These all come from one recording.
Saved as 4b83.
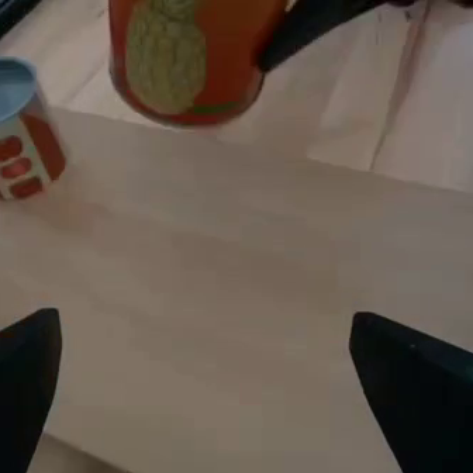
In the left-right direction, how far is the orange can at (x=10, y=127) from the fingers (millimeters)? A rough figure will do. 100 left
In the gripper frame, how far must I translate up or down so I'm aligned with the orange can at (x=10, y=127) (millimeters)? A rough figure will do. 38 up
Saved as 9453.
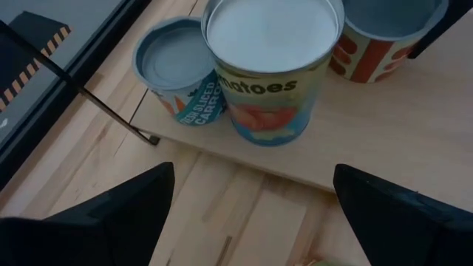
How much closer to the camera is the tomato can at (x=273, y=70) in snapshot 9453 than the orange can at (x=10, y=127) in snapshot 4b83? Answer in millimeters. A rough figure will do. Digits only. 142
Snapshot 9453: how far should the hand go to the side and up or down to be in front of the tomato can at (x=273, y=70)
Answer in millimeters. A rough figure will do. 5 right, 46 up
